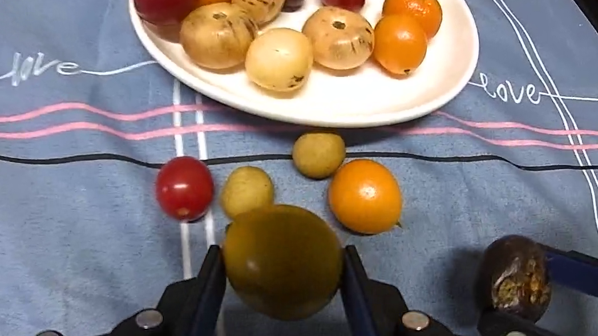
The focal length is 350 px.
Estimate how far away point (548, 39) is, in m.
0.276
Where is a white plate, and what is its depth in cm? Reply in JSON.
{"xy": [367, 96], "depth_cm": 21.2}
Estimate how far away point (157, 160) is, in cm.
18.9
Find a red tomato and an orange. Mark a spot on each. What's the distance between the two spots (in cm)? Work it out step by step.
Red tomato: at (184, 186), depth ≈ 16.0 cm
Orange: at (364, 194), depth ≈ 16.3 cm
Difference in the image plane ≈ 8.5 cm
Depth difference = 16.3 − 16.0 = 0.3 cm
Distance = √(difference in the image plane² + depth difference²) = √(8.5² + 0.3²) = 8.5 cm
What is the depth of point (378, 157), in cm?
20.0
